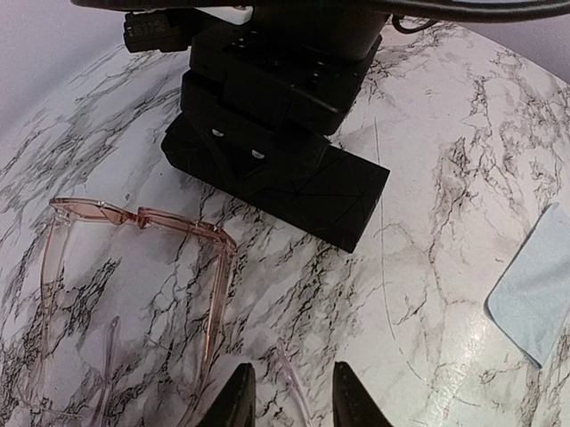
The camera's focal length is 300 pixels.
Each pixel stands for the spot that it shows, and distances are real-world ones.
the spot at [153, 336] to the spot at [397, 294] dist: 6 inches
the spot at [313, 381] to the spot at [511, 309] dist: 6 inches
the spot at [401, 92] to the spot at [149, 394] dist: 13 inches
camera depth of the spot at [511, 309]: 6 inches
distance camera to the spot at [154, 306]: 7 inches
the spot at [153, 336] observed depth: 7 inches
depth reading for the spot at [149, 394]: 6 inches
